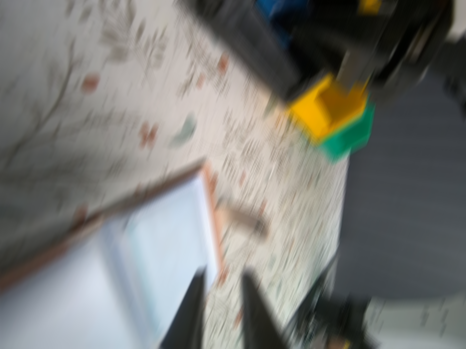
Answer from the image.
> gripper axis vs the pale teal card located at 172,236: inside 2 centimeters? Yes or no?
no
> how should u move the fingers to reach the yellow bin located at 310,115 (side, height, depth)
right 10.4 centimeters, then up 2.7 centimeters, then forward 18.0 centimeters
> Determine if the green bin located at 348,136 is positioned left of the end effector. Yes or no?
no
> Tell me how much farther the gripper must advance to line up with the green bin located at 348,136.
around 29.8 centimeters
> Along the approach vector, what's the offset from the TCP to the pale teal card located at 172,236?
around 3.9 centimeters
